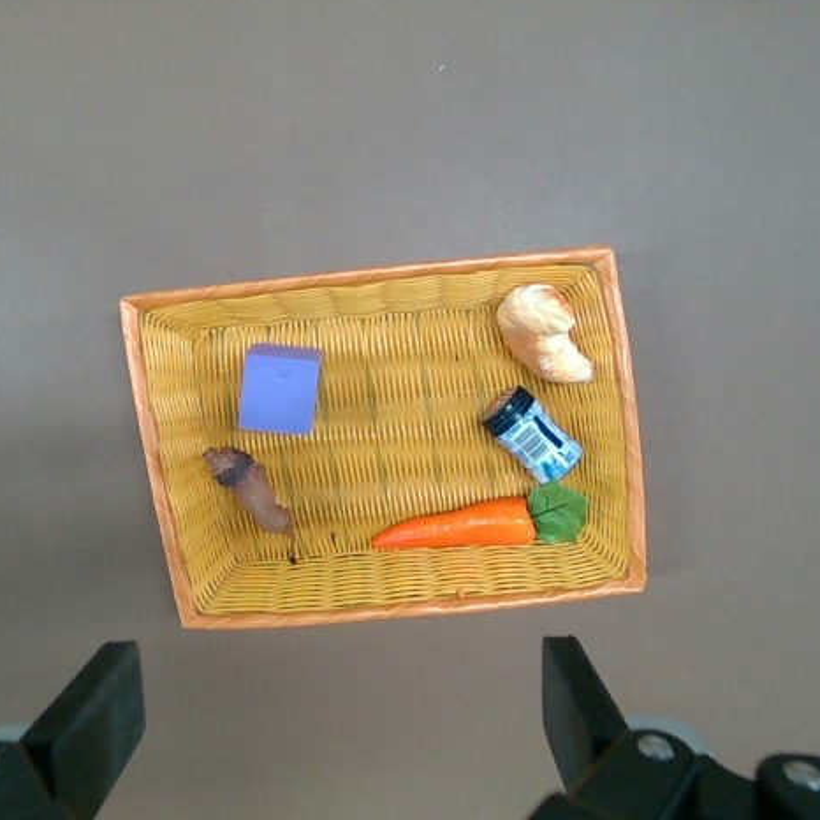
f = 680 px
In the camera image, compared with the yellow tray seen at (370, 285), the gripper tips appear lower.
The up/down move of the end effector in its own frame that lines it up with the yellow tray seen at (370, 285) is 10.6 centimeters up.
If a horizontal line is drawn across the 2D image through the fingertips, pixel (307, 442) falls above it.
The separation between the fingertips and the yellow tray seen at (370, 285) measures 40.8 centimeters.
